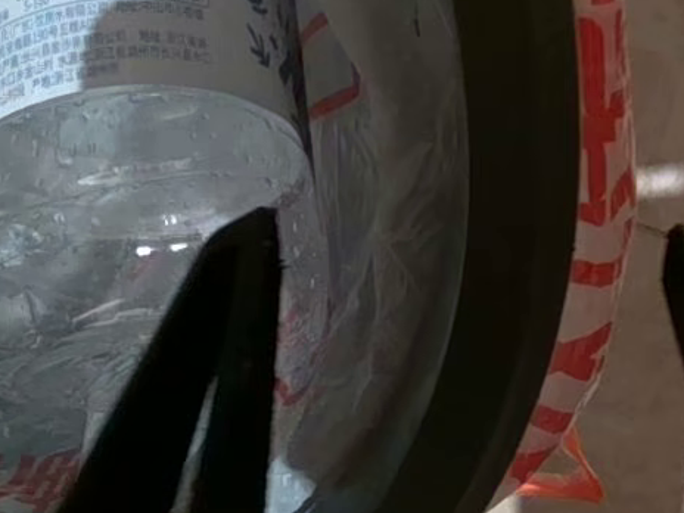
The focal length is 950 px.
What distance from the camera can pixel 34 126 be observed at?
0.17 metres

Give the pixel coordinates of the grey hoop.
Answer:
(509, 121)

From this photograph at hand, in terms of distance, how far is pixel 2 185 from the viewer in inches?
6.97

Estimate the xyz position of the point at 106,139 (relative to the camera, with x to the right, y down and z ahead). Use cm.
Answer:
(-4.1, -2.0, 16.9)

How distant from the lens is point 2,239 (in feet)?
0.60

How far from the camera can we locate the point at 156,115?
166 millimetres

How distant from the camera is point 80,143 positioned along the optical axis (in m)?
0.17

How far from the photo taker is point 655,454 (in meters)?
0.49

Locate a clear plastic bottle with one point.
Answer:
(120,77)

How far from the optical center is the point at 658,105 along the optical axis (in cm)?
39.5

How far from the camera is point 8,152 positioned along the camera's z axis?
173mm
